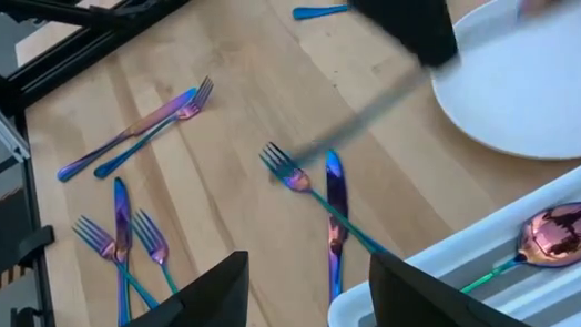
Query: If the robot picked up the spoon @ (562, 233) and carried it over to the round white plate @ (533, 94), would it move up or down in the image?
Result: Up
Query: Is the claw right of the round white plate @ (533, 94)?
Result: No
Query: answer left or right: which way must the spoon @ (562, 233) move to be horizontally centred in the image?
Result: Left
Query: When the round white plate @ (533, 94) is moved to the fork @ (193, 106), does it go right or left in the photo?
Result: Left
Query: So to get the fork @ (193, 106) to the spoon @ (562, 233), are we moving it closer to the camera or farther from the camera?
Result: Closer
